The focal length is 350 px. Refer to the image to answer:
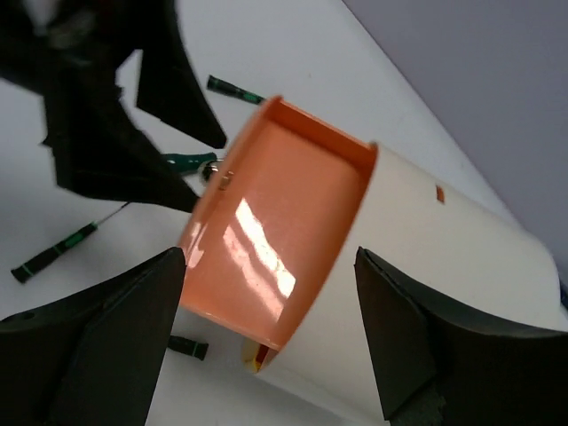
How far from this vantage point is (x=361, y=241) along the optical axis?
21.8 centimetres

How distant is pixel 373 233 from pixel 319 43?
0.508 meters

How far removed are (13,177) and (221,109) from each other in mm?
283

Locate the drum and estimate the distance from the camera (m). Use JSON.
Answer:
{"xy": [444, 266], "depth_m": 0.227}

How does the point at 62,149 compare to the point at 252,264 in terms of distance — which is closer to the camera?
the point at 62,149

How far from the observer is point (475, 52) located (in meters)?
0.510

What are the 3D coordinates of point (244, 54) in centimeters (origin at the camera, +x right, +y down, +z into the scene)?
(-6.5, -26.9, 56.9)

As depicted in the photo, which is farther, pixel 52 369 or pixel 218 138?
pixel 218 138

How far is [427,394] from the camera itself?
0.251ft

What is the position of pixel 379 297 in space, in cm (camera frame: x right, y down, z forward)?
(3.1, 2.6, 11.4)

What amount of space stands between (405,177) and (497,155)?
0.400 metres

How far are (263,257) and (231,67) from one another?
1.306 ft

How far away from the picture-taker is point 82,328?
74 millimetres

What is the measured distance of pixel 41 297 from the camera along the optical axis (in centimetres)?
38.9

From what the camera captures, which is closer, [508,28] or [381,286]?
[381,286]

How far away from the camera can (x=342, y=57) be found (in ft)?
2.018

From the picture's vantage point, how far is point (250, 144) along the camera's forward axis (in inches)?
11.69

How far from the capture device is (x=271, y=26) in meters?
0.603
